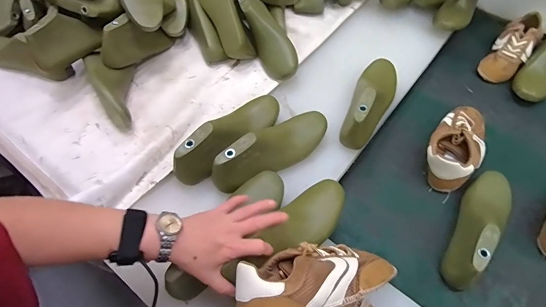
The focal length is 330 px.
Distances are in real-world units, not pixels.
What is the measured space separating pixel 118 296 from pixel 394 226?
1.085 m

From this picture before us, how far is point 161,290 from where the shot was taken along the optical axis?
0.475 m

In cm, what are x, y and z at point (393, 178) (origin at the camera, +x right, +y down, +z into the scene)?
(23.8, 4.8, 65.6)

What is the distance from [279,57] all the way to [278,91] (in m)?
0.071

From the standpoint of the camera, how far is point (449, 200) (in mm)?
625

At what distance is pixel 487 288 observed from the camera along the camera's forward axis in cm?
54.7

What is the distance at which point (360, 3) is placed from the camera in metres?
0.890

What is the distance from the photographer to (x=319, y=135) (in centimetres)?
61.4

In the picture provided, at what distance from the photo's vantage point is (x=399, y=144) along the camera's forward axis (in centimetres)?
69.5

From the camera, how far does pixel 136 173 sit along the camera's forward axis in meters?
0.571

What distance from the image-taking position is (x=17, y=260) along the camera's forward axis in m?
0.302

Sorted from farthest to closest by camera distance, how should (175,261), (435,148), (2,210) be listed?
(435,148), (175,261), (2,210)

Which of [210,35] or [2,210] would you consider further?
[210,35]

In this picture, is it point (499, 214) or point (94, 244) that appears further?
point (499, 214)

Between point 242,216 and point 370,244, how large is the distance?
263mm

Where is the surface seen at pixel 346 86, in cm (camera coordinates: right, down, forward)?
(15.8, -14.4, 71.6)

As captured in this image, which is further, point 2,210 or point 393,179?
point 393,179

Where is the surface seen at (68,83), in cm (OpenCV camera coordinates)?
(-44.8, -15.3, 71.4)

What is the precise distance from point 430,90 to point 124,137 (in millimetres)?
691

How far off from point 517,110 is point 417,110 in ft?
0.749

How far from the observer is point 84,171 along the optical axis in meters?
0.590

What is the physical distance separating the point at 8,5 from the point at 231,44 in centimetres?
54.2

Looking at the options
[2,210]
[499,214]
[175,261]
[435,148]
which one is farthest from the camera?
[435,148]
